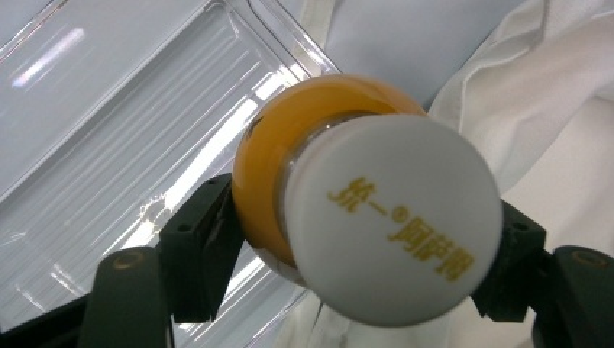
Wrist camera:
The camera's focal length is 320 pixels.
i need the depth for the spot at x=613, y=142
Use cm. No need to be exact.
Looks like 22cm.
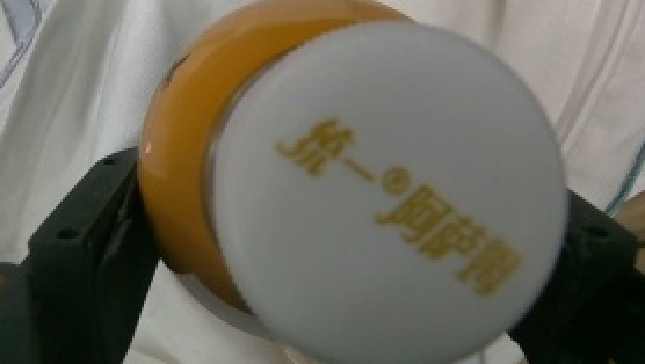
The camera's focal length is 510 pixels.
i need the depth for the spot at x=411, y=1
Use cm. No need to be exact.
Looks like 25cm.
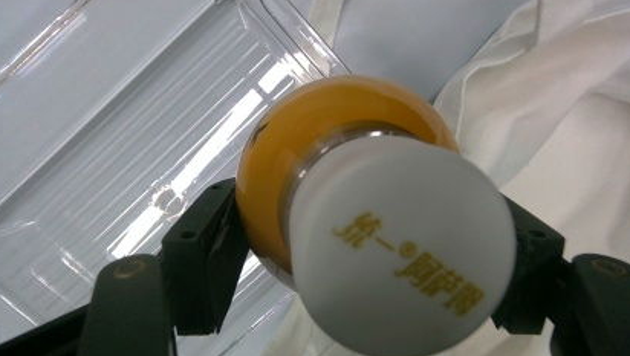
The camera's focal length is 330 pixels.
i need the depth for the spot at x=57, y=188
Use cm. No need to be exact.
Looks like 22cm.
